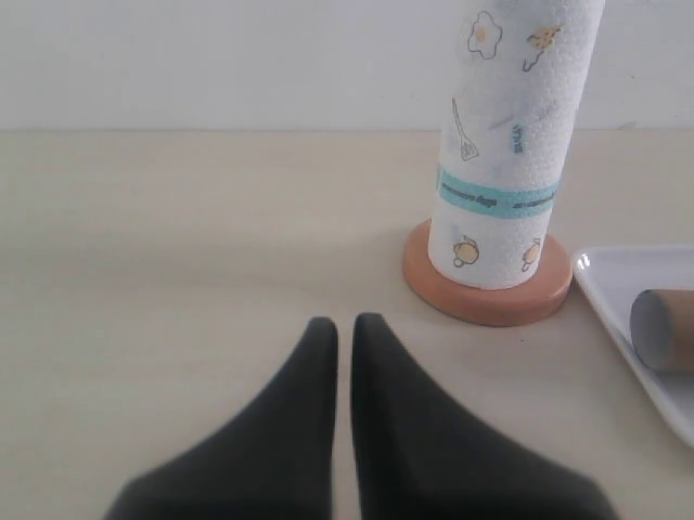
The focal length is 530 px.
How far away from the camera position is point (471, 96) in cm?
32.9

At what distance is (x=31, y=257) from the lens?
0.448m

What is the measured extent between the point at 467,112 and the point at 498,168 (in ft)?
0.133

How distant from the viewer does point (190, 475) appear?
0.189 feet

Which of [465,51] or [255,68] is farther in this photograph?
[255,68]

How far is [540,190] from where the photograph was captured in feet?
1.144

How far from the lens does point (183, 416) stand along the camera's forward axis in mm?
317

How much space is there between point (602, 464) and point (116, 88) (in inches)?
24.20

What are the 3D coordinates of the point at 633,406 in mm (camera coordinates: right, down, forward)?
(174, 103, 325)

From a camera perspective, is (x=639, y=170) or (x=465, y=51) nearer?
(x=465, y=51)

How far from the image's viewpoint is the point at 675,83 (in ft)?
2.168

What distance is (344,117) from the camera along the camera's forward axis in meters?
0.665

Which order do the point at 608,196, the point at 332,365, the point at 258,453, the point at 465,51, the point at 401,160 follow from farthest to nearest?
the point at 401,160, the point at 608,196, the point at 465,51, the point at 332,365, the point at 258,453

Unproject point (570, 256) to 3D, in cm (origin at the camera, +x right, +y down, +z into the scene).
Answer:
(19.0, 1.7, 45.2)

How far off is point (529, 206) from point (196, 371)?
24.2 centimetres

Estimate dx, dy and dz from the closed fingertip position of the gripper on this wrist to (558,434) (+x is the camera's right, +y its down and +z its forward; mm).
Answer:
(121, 82, 188)

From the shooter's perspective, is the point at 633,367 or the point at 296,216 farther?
the point at 296,216

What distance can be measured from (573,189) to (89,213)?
1.572ft

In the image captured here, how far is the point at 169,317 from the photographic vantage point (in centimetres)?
38.7

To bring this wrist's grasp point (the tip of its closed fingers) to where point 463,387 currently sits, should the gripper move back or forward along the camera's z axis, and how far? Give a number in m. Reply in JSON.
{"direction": "forward", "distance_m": 0.217}

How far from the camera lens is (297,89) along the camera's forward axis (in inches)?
25.33

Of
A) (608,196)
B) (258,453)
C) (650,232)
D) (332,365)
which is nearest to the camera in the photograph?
(258,453)

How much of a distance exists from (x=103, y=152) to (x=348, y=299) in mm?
382

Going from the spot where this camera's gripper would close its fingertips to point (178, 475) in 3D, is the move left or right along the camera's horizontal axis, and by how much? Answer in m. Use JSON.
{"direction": "left", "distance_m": 0.020}

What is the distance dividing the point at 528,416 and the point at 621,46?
507 mm

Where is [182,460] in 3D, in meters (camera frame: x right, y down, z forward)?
(-0.018, 0.026, 0.061)

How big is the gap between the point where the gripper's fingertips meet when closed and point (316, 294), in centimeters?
29.2
